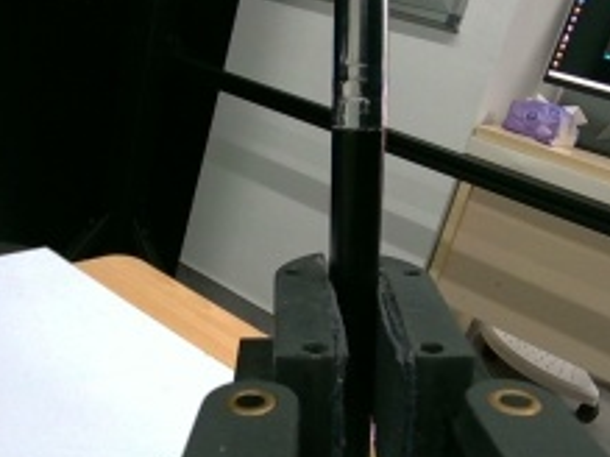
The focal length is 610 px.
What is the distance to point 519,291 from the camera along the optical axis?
4.473ft

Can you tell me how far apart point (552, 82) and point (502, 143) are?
1.458 feet

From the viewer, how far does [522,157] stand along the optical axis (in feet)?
4.17

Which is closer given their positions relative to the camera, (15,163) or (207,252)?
(15,163)

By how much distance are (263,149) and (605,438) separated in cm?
125.7

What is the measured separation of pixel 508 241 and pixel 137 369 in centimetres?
110.1

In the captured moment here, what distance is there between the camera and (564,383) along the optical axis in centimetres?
172.0

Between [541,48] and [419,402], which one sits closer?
[419,402]

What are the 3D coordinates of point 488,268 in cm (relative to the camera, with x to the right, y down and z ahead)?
(42.1, 9.5, 139.1)

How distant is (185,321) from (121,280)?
0.09 meters

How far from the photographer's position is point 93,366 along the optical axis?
40.1 cm

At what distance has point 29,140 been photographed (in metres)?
1.31

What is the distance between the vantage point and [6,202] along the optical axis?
1.31 meters

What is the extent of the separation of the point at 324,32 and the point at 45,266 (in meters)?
1.08

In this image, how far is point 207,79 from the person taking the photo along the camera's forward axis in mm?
1312

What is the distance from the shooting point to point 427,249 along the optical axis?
144.0cm

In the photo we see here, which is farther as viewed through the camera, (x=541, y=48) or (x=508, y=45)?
(x=541, y=48)

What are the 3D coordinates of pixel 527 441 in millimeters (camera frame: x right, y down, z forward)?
(23, 22, 62)

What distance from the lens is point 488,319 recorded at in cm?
142.0

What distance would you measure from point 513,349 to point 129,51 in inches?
52.85

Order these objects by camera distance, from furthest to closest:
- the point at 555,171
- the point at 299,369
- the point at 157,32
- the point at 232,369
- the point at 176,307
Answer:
1. the point at 157,32
2. the point at 555,171
3. the point at 176,307
4. the point at 232,369
5. the point at 299,369

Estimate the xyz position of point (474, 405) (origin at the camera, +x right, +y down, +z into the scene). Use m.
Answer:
(0.020, 0.021, 0.069)

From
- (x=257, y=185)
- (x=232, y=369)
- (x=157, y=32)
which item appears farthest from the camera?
(x=257, y=185)
